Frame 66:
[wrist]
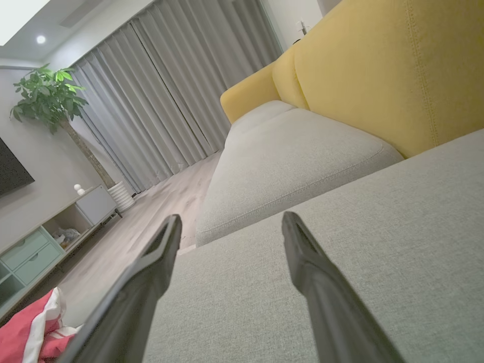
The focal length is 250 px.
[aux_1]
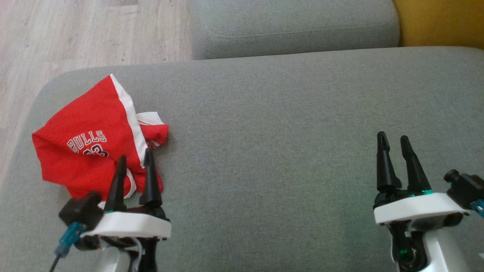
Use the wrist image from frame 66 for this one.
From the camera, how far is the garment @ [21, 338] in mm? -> Its depth is about 321 mm.
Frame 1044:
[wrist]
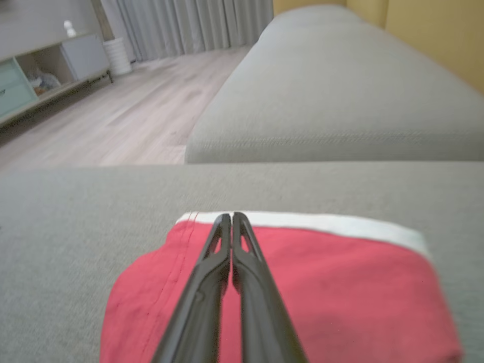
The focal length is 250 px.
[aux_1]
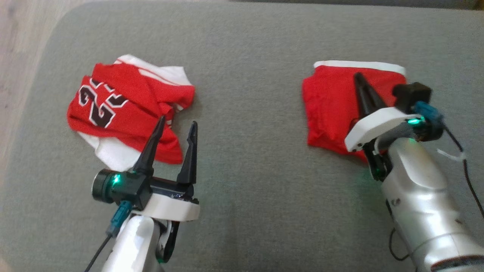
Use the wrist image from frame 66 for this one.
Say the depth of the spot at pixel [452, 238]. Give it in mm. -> Roughly 236 mm.
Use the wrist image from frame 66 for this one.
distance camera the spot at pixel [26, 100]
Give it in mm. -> Estimated at 2726 mm.
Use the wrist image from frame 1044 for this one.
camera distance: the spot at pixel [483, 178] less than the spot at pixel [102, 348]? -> no
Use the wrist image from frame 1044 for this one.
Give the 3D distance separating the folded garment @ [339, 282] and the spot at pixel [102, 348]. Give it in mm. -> About 116 mm apart.
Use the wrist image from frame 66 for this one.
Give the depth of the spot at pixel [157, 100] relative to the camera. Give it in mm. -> 3628 mm, roughly.
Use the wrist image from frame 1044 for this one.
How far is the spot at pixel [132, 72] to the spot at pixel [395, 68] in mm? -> Roughly 3205 mm in a straight line.
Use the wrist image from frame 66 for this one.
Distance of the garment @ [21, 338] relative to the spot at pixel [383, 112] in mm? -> Looks like 833 mm.
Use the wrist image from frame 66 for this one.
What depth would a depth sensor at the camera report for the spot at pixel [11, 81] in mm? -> 2805 mm or so.
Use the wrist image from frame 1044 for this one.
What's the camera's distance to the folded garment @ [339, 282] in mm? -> The depth is 111 mm.
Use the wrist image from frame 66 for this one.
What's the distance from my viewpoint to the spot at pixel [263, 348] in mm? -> The spot at pixel [263, 348] sits about 219 mm away.
